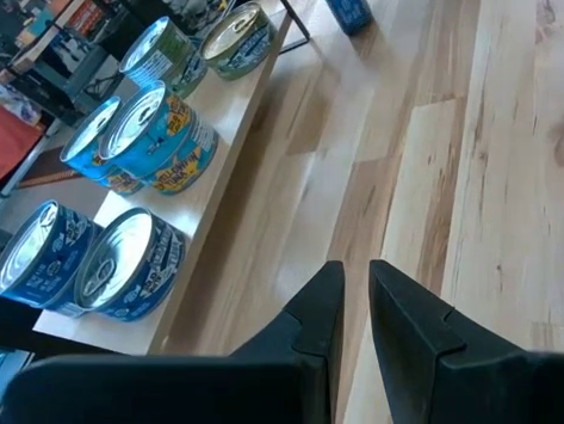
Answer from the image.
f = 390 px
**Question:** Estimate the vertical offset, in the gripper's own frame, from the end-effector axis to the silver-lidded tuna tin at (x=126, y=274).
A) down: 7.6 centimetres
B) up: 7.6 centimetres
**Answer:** A)

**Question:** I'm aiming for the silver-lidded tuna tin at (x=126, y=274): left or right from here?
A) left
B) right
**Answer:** A)

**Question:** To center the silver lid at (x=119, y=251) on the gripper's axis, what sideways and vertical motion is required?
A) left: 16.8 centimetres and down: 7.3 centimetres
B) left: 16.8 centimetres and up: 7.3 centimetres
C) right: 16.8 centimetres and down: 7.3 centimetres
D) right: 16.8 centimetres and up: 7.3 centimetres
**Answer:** A)

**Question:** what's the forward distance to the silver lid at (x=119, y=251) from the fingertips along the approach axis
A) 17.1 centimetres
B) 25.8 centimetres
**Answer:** A)

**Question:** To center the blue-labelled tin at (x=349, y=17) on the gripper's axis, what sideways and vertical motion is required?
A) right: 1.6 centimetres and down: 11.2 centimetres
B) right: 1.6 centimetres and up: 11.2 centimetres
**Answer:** B)

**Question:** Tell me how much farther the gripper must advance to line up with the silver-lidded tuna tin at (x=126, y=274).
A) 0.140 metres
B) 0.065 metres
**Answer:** A)

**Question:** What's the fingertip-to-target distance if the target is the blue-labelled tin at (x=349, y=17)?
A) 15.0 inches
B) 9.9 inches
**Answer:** A)

